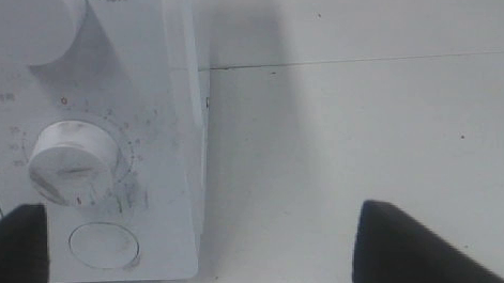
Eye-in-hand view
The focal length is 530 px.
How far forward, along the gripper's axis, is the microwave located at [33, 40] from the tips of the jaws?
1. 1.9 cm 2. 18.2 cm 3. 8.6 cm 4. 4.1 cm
3
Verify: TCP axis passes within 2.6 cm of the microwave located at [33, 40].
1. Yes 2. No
2
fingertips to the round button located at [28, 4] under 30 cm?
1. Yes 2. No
1
